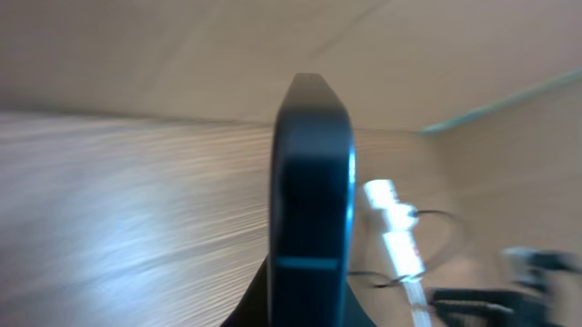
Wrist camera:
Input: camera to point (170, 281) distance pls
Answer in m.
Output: 0.317 meters
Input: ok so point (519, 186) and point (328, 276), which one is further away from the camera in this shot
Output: point (519, 186)
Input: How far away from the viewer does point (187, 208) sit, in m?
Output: 0.356 meters
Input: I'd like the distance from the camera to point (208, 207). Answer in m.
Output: 0.375 meters
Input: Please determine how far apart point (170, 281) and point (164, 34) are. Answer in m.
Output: 0.247 meters
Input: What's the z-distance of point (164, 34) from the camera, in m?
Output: 0.237 meters
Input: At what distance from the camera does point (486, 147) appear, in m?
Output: 0.842 meters
